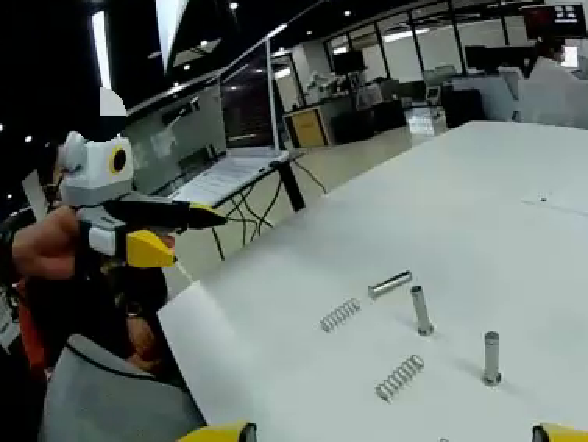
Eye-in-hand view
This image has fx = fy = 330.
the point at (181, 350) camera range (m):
0.47
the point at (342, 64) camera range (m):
4.90
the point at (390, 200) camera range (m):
0.65
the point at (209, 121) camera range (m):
5.90
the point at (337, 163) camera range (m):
4.11
